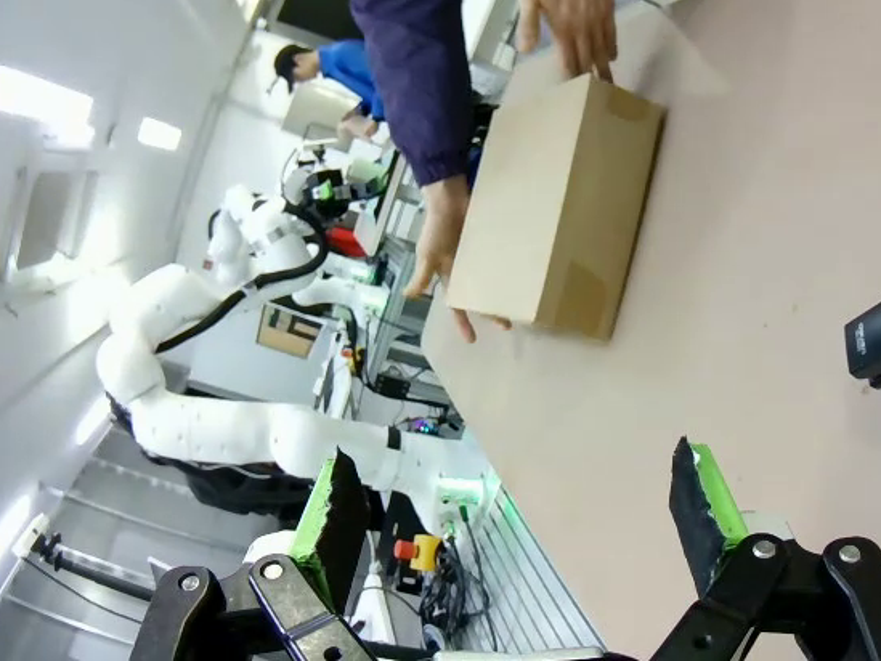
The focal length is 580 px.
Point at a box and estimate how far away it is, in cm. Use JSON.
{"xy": [554, 218], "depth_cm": 51.7}
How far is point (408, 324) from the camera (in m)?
2.490
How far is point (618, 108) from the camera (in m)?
0.530
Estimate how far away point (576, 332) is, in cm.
53.0
